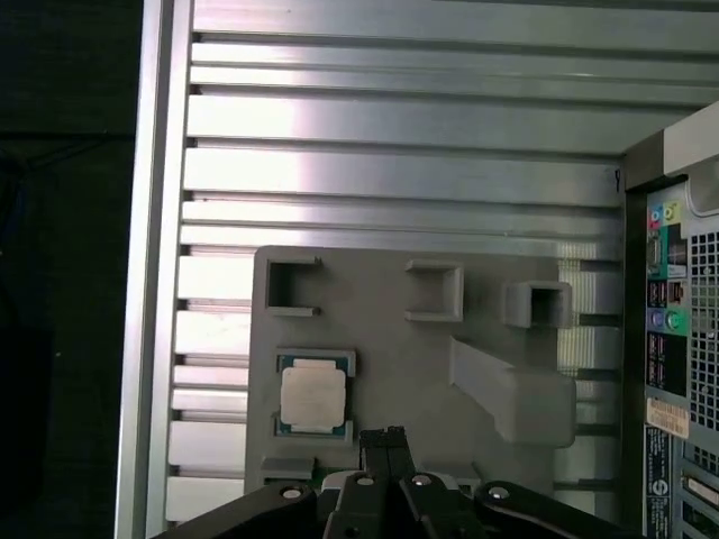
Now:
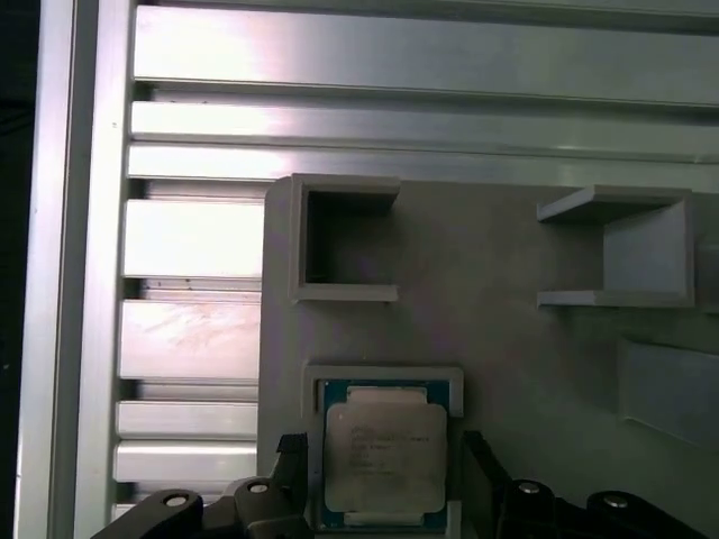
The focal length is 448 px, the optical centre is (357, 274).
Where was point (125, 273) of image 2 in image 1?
[178, 296]
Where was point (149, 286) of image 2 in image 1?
[191, 303]
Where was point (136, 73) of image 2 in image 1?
[185, 186]
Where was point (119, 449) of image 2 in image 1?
[175, 392]
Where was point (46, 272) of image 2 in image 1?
[137, 295]
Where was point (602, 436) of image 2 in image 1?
[439, 392]
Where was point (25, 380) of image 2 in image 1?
[126, 353]
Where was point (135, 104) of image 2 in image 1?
[184, 203]
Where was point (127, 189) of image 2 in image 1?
[180, 250]
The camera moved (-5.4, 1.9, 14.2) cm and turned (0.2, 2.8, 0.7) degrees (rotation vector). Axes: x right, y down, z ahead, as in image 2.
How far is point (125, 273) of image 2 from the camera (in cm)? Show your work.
Same point in image 1: (178, 296)
Lens distortion: small
Without the rotation = (178, 296) rotated by (-0.2, -2.8, -0.7) degrees = (152, 300)
Disparity in x = 152 - 125 = 27 px
Pixels from centre = 152 - 357 = -205 px
Depth = (focal length * move right - pixels from centre * move ahead) / disparity = (448 * (-5.4) - (-205) * 14.2) / 27 = (-2419.2 - (-2911)) / 27 = 491.8 / 27 = 18.2 cm
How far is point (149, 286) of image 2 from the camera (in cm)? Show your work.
Same point in image 1: (191, 303)
Lens distortion: small
Without the rotation = (191, 303) rotated by (-0.2, -2.8, -0.7) degrees = (166, 307)
Disparity in y = 307 - 286 = 21 px
Pixels from centre = 307 - 274 = 33 px
Depth = (focal length * move down - pixels from centre * move ahead) / disparity = (448 * 1.9 - 33 * 14.2) / 21 = (851.2 - 468.6) / 21 = 382.6 / 21 = 18.2 cm
